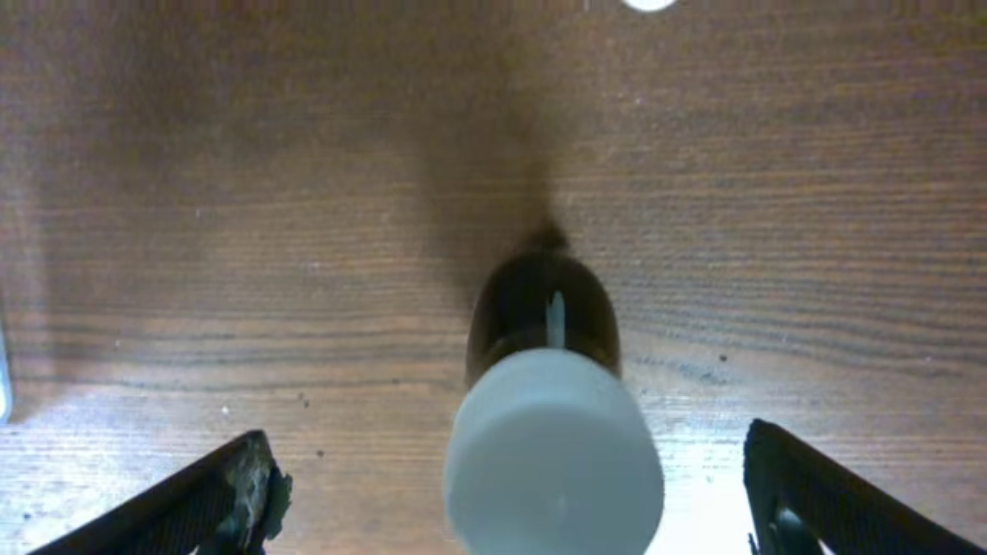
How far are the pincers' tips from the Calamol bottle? 1.3 inches.
